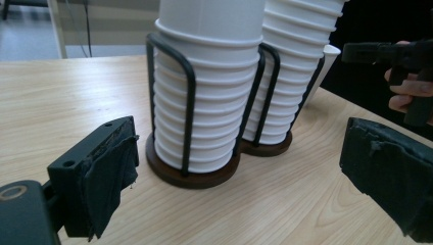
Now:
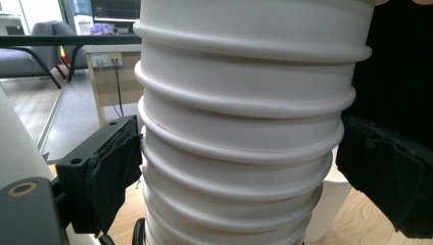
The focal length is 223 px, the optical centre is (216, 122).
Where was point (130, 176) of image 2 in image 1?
on the gripper
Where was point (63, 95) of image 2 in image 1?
[2, 34]
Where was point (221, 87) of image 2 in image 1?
out of view
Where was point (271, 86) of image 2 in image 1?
out of view
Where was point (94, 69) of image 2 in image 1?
[57, 0]
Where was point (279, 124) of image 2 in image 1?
out of view
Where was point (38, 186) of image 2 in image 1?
on the gripper
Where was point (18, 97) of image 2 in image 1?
out of view
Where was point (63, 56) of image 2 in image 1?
out of view
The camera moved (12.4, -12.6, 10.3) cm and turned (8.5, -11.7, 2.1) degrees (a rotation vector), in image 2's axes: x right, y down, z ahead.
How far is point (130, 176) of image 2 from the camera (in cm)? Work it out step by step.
Same point in image 1: it moves with the camera, so can't triangulate
Depth by eye ~ 8.6 cm
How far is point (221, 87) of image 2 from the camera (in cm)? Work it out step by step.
Same point in image 1: out of view, so can't triangulate
Depth by eye ~ 5.3 cm
